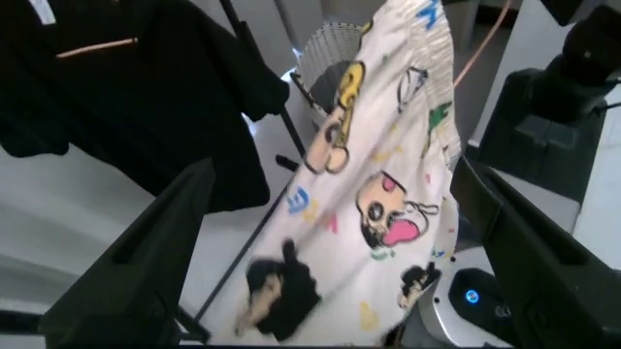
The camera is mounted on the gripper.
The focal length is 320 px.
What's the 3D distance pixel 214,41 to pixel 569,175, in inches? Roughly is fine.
22
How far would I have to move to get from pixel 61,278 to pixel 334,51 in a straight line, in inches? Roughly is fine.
50
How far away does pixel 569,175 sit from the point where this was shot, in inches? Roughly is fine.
17
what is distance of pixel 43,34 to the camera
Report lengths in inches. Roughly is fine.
17
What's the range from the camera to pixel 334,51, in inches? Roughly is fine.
46
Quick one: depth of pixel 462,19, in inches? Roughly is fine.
56
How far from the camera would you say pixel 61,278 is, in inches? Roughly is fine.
43
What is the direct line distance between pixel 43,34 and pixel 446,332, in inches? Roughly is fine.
26
